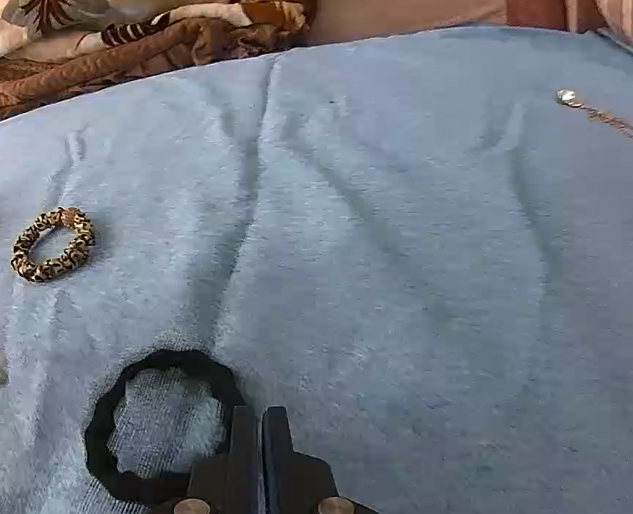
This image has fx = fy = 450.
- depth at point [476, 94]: 31.5 cm
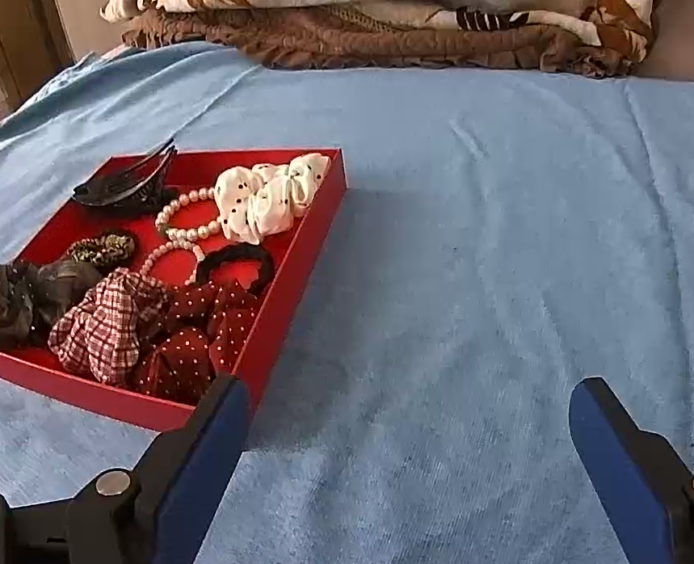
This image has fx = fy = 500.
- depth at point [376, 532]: 19.4 cm
